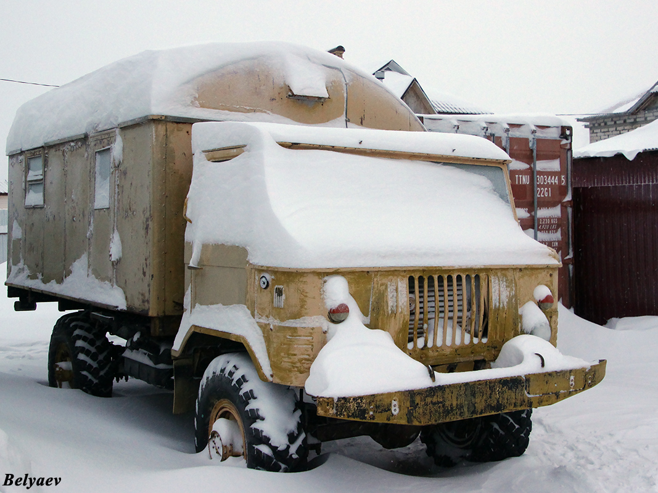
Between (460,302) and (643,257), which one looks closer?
(460,302)

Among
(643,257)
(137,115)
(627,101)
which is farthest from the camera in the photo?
(627,101)

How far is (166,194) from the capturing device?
5647 millimetres

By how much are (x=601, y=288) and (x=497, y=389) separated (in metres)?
7.78

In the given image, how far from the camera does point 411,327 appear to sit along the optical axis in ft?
14.7

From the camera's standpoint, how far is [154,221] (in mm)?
5586

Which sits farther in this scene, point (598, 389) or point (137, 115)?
point (598, 389)

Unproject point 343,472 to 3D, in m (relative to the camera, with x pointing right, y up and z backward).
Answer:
(0.09, -1.52, -4.58)

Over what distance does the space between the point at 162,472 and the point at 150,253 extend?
1.96m

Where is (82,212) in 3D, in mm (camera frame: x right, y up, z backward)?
(-2563, 356, -7045)

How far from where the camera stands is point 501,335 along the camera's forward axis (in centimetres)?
477

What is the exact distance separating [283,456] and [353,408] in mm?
739

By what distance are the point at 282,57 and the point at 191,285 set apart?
2300 mm

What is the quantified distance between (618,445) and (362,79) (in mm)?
3989

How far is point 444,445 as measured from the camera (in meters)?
5.54

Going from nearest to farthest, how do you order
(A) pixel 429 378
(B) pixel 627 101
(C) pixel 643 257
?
(A) pixel 429 378, (C) pixel 643 257, (B) pixel 627 101

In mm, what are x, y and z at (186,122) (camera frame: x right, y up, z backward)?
(-1199, 1046, -5724)

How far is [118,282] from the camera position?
6171 mm

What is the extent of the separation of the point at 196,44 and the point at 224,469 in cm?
361

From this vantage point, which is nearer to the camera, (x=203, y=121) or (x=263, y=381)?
(x=263, y=381)

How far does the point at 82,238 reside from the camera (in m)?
7.01

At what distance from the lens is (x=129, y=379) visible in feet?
30.2

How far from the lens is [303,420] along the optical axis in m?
4.38
